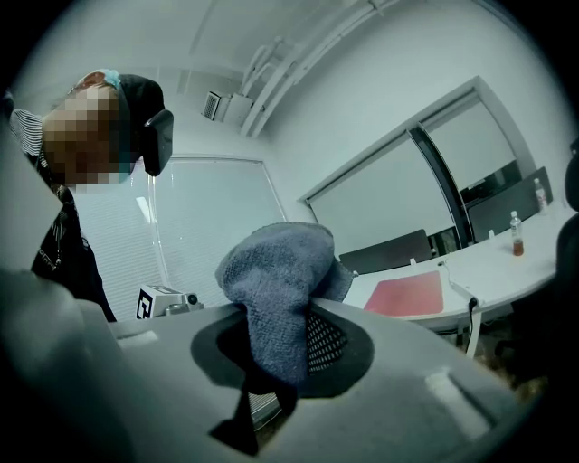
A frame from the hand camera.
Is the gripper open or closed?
It looks closed on the cloth.

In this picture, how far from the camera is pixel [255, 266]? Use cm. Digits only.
9.0

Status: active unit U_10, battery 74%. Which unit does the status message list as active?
U_10

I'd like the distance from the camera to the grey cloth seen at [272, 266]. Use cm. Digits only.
9.1

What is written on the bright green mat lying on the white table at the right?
The mat is red, not green, and no writing is visible on it.

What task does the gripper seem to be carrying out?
It seems to be handling a blue-grey towel at a white table.

